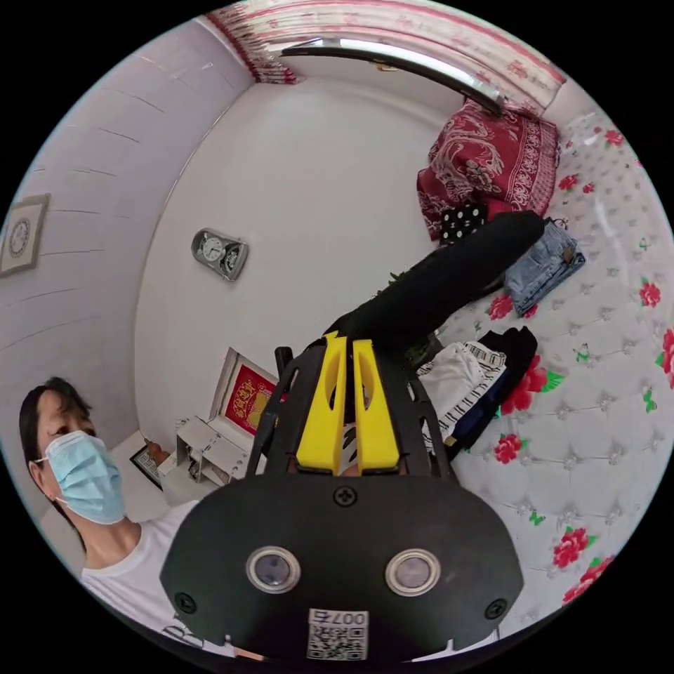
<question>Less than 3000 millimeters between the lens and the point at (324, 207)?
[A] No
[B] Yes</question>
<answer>B</answer>
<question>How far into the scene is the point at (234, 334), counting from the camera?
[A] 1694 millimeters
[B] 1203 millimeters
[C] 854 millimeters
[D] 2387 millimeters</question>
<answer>A</answer>
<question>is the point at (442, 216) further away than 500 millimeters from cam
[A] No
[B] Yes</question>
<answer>B</answer>
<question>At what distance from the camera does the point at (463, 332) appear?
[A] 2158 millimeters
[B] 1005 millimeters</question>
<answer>B</answer>
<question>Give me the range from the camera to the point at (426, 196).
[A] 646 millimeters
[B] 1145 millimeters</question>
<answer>B</answer>
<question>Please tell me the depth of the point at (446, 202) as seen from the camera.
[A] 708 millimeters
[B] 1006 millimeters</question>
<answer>B</answer>
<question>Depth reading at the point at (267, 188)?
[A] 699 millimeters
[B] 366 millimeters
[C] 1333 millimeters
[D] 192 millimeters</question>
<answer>C</answer>
